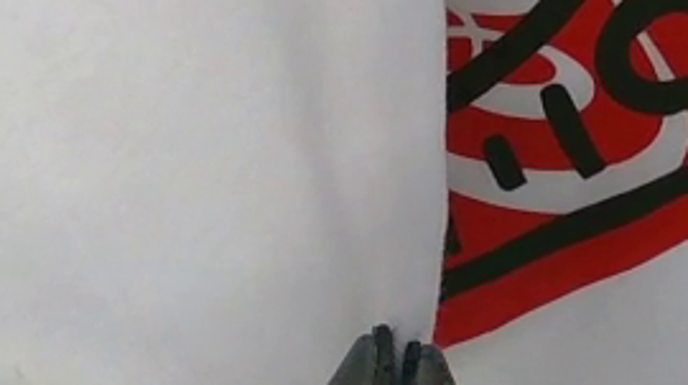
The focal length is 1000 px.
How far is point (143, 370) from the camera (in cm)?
21.1
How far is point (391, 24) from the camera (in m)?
0.194
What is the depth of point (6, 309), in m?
0.206
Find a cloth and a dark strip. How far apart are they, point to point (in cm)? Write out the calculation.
Cloth: at (36, 177), depth ≈ 20.0 cm
Dark strip: at (559, 105), depth ≈ 21.7 cm
Gap in the image plane ≈ 10.8 cm
Depth gap = 21.7 − 20.0 = 1.7 cm
Distance = √(gap in the image plane² + depth gap²) = √(10.8² + 1.7²) = 10.9 cm
